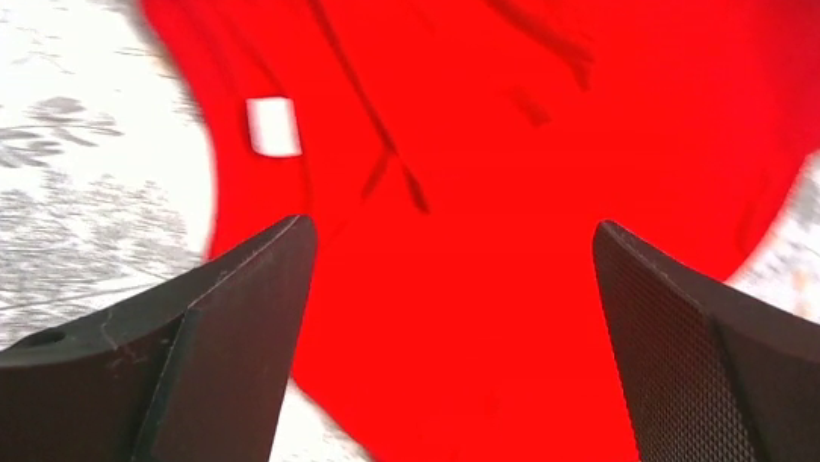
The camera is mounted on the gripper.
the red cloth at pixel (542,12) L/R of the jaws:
right
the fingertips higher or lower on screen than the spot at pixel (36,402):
higher
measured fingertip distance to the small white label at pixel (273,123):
0.141 m
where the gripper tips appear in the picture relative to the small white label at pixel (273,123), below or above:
below
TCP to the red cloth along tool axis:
0.213 m
